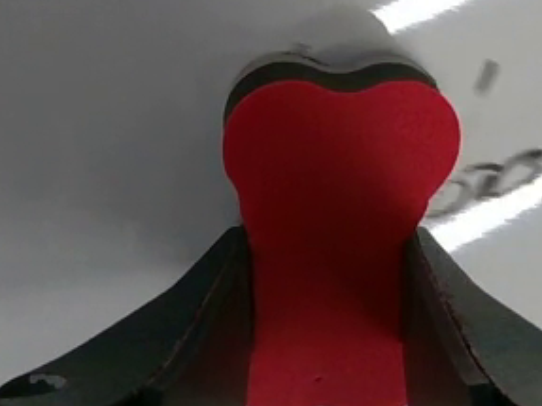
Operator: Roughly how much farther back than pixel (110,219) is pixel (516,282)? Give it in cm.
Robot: 2.4 centimeters
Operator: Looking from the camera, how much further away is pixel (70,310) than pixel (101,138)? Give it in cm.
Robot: 2.3 centimeters
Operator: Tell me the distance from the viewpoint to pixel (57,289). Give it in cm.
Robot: 15.5 centimeters
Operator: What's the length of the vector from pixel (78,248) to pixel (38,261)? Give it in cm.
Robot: 0.8 centimeters
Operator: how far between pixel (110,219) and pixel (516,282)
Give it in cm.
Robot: 9.3 centimeters
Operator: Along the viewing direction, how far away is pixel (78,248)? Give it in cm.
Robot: 15.0 centimeters
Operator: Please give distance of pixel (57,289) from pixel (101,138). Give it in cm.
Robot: 3.7 centimeters
